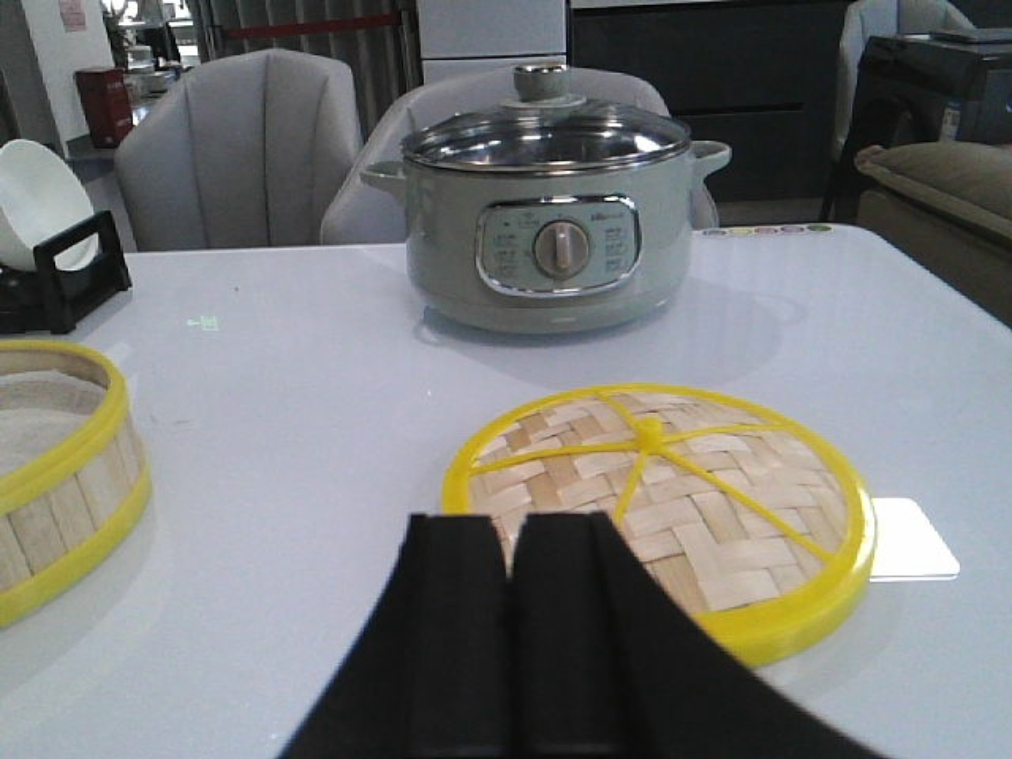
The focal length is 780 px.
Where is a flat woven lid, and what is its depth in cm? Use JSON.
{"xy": [672, 498], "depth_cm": 36.8}
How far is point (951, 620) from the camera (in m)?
0.342
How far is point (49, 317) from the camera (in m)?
0.674
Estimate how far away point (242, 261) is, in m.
0.841
